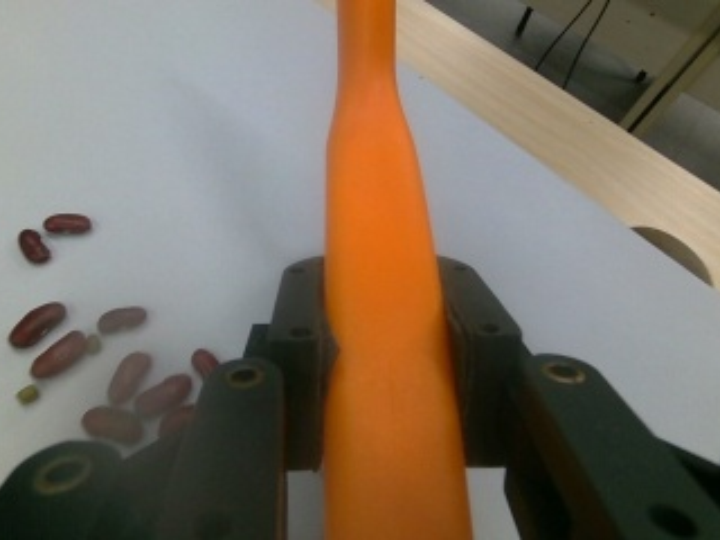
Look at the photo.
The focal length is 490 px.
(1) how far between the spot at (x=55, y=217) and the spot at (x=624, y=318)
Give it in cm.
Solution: 21.7 cm
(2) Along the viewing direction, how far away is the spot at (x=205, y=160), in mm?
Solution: 199 mm
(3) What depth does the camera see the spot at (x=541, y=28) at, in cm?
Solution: 169.9 cm
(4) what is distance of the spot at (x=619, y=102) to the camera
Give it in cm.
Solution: 151.4 cm
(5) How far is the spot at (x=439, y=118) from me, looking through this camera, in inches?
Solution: 9.6 in
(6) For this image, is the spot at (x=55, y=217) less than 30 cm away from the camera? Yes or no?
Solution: yes
